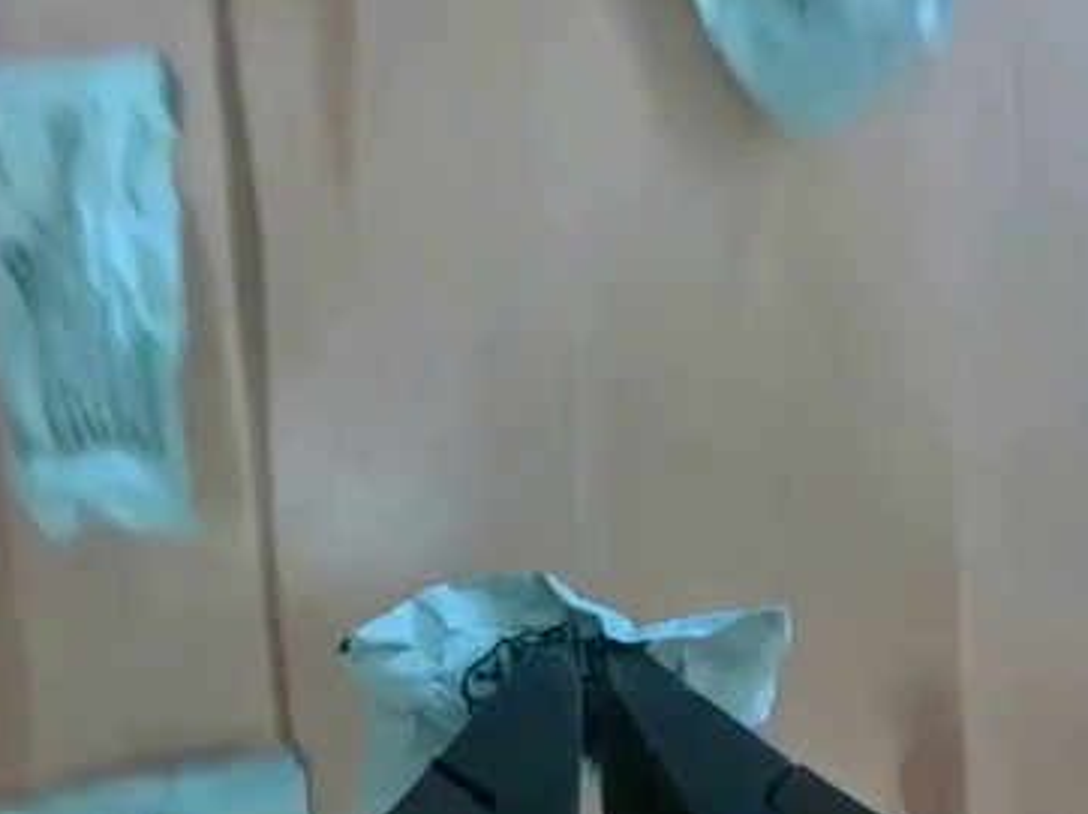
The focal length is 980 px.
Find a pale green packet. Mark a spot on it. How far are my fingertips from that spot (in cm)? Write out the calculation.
Where the fingertips would meet: pixel (607, 699), depth ≈ 10.9 cm
Pale green packet: pixel (70, 193), depth ≈ 11.4 cm
Forward = object depth − fingertip depth = 11.4 − 10.9 = 0.5 cm
Right of the fingertips ≈ -6.2 cm
Down from the fingertips ≈ -5.8 cm
Total distance = √(forward² + right² + down²) = √(0.5² + (-6.2)² + (-5.8)²) = 8.5 cm
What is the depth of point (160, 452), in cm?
11.3
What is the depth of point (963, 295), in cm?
11.9
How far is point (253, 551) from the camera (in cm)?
12.2
